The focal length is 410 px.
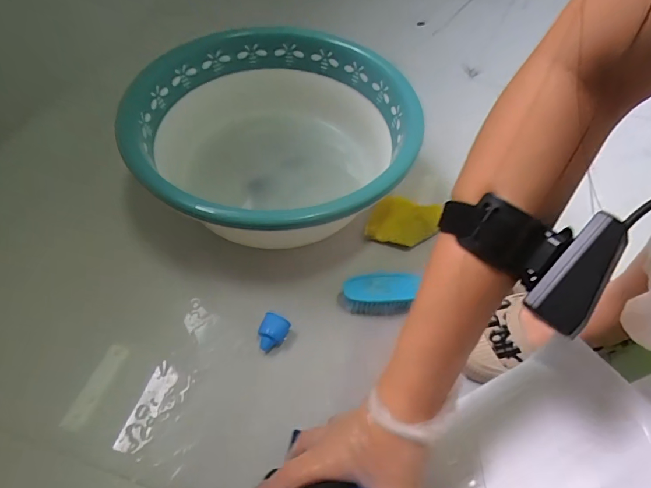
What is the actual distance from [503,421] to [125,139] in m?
0.460

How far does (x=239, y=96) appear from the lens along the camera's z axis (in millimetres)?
648

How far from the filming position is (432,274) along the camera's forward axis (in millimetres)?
256

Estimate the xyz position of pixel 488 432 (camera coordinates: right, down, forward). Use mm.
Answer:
(124, 144, 315)

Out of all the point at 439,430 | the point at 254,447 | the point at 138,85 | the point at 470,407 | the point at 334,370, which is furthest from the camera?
the point at 138,85

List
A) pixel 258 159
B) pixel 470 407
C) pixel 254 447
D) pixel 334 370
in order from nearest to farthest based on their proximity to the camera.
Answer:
pixel 470 407, pixel 254 447, pixel 334 370, pixel 258 159

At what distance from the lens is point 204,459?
41.5cm

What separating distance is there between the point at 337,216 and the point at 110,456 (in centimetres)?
32.9

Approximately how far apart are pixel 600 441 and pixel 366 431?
17.1cm

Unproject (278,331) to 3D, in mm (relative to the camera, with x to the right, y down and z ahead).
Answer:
(-53, 99, 466)

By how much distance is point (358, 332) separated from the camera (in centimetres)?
49.4

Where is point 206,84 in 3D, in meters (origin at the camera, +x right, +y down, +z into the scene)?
(-0.181, -0.243, 0.629)

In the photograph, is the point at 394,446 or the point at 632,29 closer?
the point at 632,29

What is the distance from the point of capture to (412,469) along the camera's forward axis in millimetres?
244

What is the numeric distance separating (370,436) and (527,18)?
1187 millimetres

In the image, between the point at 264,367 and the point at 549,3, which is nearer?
the point at 264,367

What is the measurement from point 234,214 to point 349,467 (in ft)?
0.841

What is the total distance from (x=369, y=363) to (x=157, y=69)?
1.537ft

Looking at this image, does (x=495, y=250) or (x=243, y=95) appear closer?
(x=495, y=250)

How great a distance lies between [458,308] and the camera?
0.822ft

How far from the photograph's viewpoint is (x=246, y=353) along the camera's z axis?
18.92 inches

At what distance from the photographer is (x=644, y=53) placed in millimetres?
196

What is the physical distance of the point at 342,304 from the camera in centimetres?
50.5
